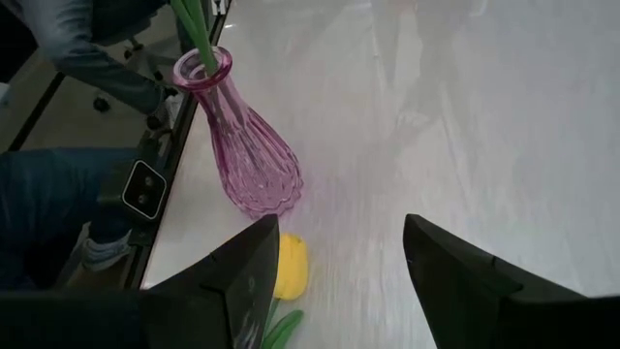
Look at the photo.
left/right distance from the fingertips to the pink vase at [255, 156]

Left by 55 millimeters

how far do the fingers have to go forward to get to the pink vase

129 millimeters

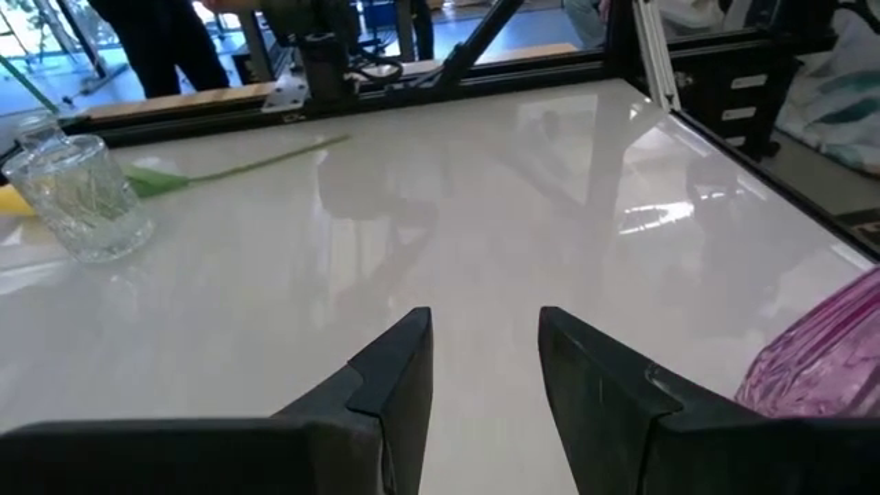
left/right distance from the fingertips to the green stem at [332, 142]

Left by 135 millimeters

how far do the fingers have to go forward to get to the green stem at [332, 142]

403 millimeters

